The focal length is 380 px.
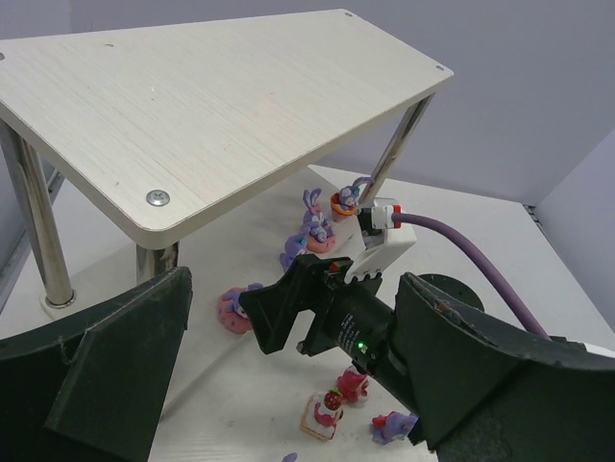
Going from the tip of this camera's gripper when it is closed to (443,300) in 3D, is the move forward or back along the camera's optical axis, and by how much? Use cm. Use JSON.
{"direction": "back", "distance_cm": 4.1}

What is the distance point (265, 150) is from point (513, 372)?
0.723 feet

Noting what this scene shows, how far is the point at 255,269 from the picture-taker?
0.548m

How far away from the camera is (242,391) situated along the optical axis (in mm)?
490

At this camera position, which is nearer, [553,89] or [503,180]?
[553,89]

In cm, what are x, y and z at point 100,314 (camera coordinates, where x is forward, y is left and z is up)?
(9.5, 5.2, -2.0)

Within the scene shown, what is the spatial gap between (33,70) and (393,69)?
1.182 feet

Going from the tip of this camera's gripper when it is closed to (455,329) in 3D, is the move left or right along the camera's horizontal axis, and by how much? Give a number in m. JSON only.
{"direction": "right", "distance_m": 0.041}

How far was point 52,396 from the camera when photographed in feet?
0.228

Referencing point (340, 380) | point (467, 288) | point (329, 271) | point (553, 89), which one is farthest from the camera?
point (553, 89)

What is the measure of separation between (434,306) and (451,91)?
0.820m

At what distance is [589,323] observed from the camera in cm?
79.6

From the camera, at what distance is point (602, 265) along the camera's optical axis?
0.901 m

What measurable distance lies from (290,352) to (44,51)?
44.3cm

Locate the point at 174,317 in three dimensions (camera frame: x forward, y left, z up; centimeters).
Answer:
(13.2, 4.6, -2.8)

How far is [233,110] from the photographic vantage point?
281mm

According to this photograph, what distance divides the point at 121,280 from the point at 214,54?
0.978 ft

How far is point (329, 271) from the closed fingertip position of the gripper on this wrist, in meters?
0.172

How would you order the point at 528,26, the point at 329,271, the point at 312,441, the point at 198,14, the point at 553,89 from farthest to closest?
the point at 553,89 > the point at 528,26 > the point at 198,14 > the point at 312,441 > the point at 329,271

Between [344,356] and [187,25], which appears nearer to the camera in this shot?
[187,25]

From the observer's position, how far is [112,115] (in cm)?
23.7

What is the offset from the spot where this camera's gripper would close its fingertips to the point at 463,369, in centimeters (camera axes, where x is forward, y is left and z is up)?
(-6.4, -4.1, -1.3)

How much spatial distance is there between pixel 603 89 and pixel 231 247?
891 mm

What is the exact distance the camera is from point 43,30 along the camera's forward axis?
0.553 meters

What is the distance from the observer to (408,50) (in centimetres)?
52.3

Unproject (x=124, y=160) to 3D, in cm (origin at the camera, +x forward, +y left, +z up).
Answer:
(21.3, 10.3, 4.3)

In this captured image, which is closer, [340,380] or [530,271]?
[340,380]
